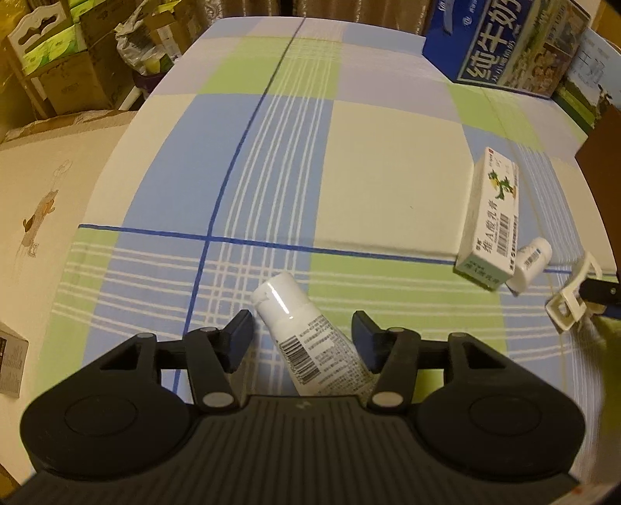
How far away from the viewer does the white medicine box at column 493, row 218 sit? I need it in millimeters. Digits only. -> 178
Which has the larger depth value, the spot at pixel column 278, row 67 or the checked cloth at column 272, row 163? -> spot at pixel column 278, row 67
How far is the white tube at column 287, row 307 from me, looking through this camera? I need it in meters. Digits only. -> 0.144
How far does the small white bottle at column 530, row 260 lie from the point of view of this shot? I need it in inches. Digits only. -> 6.6
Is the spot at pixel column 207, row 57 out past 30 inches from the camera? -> No.
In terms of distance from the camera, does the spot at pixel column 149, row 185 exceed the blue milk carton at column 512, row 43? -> No.
